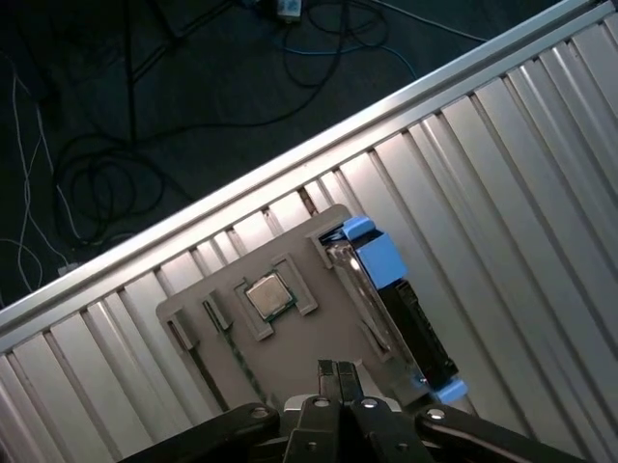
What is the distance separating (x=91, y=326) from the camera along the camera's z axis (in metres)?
0.365

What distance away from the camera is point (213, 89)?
1.184m

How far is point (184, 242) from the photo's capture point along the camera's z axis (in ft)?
1.210

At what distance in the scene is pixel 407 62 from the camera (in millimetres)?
1219

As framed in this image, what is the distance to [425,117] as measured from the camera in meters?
0.383

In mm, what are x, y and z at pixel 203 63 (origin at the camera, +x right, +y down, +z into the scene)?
(-329, -541, 1185)

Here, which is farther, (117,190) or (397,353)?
(117,190)

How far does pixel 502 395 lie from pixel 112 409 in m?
0.380

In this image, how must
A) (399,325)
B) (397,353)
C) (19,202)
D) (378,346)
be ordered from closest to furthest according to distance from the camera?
1. (399,325)
2. (397,353)
3. (378,346)
4. (19,202)

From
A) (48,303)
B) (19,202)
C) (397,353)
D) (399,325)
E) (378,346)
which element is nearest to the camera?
(399,325)

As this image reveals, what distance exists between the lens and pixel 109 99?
3.857 feet

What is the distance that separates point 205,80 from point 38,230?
69.6 centimetres

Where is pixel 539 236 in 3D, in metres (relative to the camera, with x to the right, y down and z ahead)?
(0.233, 0.001, 0.382)

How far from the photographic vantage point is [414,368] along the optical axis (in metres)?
0.226

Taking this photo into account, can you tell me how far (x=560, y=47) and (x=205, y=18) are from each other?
3.622 ft

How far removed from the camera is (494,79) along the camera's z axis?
38.5cm

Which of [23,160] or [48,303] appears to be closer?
[48,303]

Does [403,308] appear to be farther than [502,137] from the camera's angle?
No

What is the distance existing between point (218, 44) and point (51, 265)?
86.2 cm

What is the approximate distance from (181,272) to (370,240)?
0.221 meters

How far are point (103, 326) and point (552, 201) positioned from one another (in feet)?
1.509

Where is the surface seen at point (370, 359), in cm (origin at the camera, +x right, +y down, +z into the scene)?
(5.9, 11.8, 36.6)

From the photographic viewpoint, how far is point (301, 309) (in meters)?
0.355
